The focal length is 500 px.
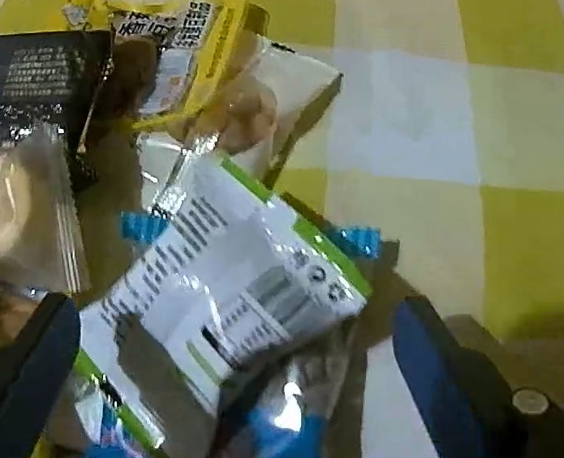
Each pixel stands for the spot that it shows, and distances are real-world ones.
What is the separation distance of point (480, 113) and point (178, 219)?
0.121m

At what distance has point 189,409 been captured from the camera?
0.406 feet

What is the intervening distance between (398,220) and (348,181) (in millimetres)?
22

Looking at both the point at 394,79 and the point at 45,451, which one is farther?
the point at 394,79

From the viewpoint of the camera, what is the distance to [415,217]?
0.166 m

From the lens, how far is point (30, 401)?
7.8 cm

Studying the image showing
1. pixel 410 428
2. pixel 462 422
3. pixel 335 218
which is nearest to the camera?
pixel 462 422

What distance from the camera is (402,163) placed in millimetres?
172

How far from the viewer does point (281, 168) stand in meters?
0.173

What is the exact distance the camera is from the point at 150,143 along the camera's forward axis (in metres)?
0.163

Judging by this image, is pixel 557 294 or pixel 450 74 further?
pixel 450 74

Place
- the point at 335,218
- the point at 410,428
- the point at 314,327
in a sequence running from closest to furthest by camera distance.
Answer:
the point at 314,327
the point at 410,428
the point at 335,218

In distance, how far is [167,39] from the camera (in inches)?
6.99

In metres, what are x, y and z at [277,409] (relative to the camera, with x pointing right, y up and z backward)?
(-0.001, -0.048, -0.126)

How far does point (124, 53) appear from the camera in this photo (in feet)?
0.554

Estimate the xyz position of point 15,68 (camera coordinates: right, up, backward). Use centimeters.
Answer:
(-9.5, 5.6, -15.4)

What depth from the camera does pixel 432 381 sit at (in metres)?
0.094

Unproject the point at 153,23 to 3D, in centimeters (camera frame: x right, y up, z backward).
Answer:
(-5.0, 8.1, -18.0)

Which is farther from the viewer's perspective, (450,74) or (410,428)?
(450,74)

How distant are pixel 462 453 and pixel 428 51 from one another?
0.159m

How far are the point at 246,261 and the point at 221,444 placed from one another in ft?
0.164

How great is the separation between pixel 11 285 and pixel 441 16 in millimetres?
197

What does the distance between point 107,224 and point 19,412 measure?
0.098 meters
